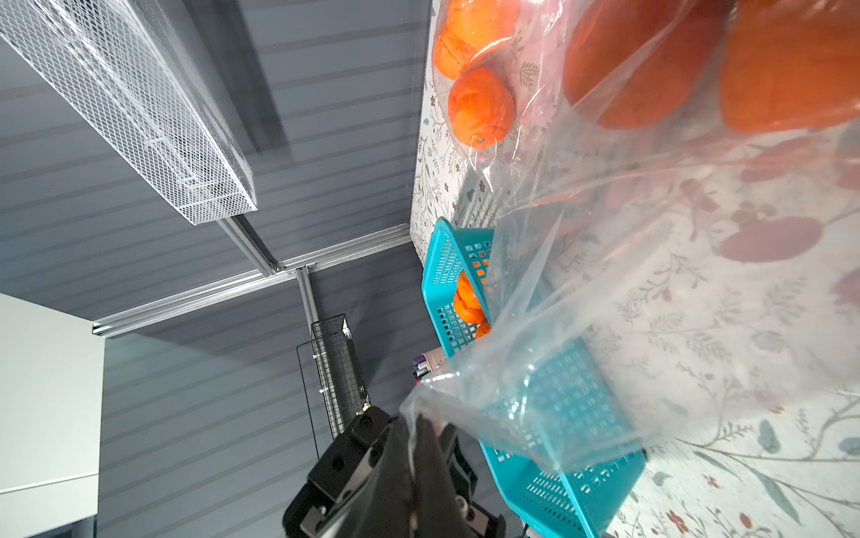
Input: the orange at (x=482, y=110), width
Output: Approx. 7 cm.
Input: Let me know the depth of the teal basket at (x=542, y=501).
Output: Approx. 39 cm.
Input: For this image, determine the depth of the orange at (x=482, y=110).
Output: Approx. 32 cm.
